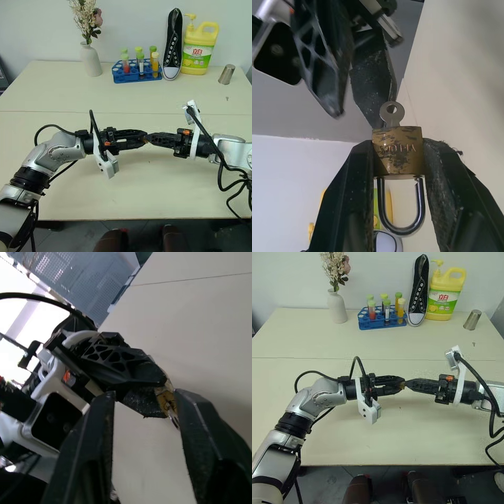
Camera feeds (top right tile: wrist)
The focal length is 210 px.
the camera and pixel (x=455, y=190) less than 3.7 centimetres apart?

nope

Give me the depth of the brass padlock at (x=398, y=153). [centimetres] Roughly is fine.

9

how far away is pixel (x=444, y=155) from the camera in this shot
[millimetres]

75

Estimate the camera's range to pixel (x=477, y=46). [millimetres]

259

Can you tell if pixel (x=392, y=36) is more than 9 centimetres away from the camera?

yep

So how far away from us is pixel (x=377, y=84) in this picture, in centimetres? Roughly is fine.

11

